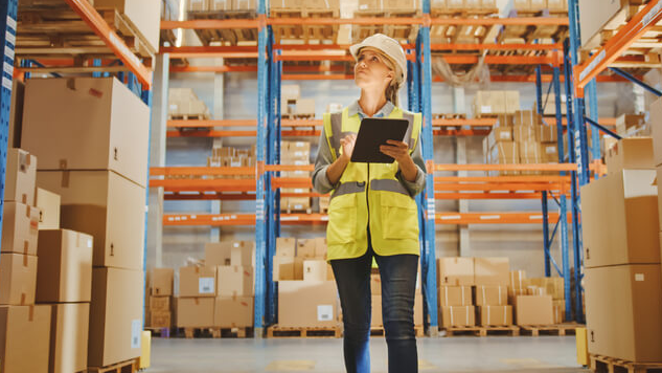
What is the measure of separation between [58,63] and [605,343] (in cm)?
822

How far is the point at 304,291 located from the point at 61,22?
594 cm

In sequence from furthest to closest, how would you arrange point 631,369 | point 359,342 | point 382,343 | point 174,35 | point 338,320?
point 174,35 → point 338,320 → point 382,343 → point 631,369 → point 359,342

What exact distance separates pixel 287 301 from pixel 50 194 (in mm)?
5880

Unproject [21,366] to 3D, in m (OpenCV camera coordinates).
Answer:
(-1.76, 1.02, 3.59)

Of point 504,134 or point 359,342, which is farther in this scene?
point 504,134

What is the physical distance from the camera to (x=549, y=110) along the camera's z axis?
14.3 m

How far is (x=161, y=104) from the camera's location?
13167mm

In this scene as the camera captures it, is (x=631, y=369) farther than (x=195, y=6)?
No

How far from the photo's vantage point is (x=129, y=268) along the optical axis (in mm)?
5295

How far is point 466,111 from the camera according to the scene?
46.6ft

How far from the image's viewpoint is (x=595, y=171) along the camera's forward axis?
7.27m

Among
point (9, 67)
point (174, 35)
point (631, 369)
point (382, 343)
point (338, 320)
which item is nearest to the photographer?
point (9, 67)

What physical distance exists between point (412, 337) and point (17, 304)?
2392 millimetres

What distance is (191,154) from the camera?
560 inches

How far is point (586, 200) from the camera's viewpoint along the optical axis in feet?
17.9

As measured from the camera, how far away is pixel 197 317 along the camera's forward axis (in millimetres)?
10255

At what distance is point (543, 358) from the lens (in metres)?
6.29

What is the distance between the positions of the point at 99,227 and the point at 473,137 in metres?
10.8

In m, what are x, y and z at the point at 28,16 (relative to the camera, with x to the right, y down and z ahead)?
(-2.30, -1.30, 4.84)

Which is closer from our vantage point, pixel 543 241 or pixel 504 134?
pixel 504 134

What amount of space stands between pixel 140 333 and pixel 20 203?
2.31 metres

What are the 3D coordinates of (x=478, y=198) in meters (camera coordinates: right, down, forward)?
(3.09, 0.25, 13.01)
